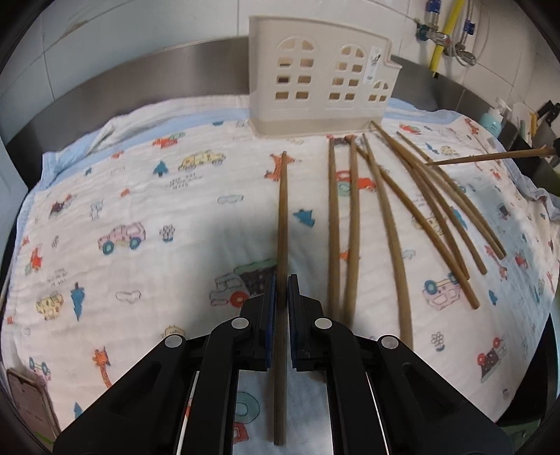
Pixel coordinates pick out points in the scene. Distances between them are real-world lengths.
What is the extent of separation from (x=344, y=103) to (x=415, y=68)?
30.9cm

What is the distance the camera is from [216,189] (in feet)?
0.593

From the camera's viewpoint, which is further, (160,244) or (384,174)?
(384,174)

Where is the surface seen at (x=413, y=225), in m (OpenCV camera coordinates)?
(0.119, 0.000, 0.171)

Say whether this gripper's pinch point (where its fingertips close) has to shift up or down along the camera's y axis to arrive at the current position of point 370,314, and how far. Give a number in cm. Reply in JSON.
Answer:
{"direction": "down", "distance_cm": 2.3}

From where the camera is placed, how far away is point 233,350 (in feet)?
0.203

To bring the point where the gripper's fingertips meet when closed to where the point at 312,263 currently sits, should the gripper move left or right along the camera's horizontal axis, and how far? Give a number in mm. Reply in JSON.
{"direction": "right", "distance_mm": 21}

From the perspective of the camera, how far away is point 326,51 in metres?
0.158

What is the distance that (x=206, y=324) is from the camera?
115mm

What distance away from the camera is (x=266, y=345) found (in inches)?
2.69

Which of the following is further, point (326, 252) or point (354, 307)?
point (326, 252)

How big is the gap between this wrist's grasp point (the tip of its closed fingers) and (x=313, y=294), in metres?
0.022

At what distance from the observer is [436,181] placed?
0.210m

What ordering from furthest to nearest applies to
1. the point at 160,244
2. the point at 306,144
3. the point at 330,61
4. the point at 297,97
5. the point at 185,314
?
the point at 306,144 → the point at 297,97 → the point at 330,61 → the point at 160,244 → the point at 185,314

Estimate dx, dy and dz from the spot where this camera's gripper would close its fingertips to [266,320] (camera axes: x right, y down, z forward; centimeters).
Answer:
(-0.6, 0.2, -5.1)

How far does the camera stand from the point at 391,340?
2.45 inches

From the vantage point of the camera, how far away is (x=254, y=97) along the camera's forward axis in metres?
0.207

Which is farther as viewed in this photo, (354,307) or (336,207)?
(336,207)

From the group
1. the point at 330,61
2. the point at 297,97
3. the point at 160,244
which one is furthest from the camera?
the point at 297,97

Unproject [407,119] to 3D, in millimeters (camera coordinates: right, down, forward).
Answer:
(241, -205, 326)

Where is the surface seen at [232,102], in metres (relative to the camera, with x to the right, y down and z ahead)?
(-0.074, -0.182, 0.274)

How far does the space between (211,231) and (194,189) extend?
5.0 cm

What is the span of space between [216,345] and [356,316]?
96 mm

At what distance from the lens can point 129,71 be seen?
0.184 metres

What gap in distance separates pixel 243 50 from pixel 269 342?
337 millimetres

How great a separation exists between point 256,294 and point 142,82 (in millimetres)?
318

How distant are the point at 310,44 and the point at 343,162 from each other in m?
0.130
